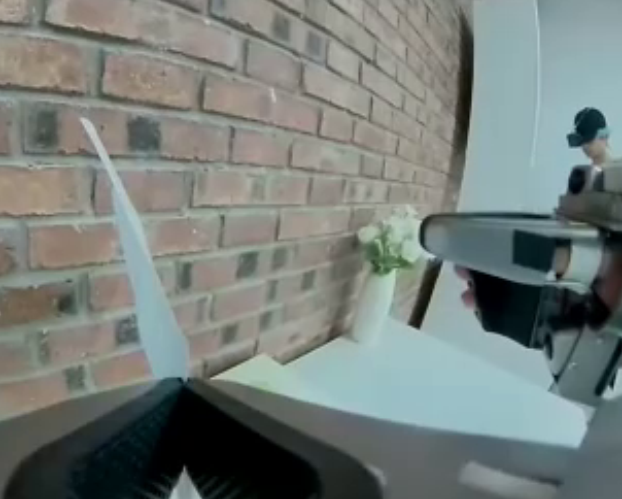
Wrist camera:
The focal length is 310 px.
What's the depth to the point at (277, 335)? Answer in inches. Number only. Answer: 23.5
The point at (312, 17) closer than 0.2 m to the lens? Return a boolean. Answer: false
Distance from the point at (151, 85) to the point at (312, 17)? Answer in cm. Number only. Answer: 30.9
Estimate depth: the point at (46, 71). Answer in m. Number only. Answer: 0.171
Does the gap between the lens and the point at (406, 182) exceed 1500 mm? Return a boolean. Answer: false
